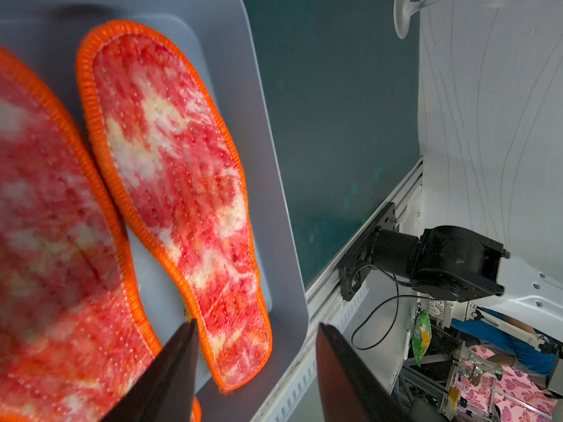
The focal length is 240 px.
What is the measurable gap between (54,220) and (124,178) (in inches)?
1.24

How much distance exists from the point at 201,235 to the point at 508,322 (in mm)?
394

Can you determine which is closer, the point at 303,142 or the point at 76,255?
the point at 76,255

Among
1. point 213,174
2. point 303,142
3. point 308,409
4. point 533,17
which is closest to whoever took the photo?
point 213,174

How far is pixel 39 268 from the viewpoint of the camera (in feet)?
0.283

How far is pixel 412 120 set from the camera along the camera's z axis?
1.643ft

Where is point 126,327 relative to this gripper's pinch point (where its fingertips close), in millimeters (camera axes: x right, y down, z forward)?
(-72, 9, 21)

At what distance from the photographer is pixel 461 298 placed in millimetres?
322

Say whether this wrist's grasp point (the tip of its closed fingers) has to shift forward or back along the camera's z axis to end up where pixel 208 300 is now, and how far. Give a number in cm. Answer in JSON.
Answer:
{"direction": "forward", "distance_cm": 5.8}

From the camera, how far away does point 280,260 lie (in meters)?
0.208

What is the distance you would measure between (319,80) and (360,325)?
38.6 centimetres

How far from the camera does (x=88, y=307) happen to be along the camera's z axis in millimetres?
102

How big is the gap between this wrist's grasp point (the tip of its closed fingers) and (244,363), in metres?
0.118

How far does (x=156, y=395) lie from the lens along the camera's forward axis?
0.060 m

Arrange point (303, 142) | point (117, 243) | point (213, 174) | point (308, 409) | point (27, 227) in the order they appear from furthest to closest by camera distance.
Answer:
point (308, 409)
point (303, 142)
point (213, 174)
point (117, 243)
point (27, 227)

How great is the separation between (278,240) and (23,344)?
0.152 metres

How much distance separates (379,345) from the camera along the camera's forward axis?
1.806 feet

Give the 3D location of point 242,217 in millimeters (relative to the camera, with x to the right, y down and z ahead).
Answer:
(-28, 4, 166)

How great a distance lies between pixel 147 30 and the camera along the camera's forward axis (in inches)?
4.35

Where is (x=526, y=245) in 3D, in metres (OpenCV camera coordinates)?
(0.520, 0.069, 0.563)

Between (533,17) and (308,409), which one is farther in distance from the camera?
(533,17)

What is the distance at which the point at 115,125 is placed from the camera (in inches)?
4.04

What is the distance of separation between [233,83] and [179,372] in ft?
0.481

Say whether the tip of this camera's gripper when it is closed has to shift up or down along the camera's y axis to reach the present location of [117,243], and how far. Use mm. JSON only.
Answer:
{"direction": "up", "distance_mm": 33}

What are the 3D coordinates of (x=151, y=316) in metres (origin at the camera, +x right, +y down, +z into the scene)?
(-0.088, 0.067, 0.153)

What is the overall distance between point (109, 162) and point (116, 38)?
55 millimetres

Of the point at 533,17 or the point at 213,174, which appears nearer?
the point at 213,174
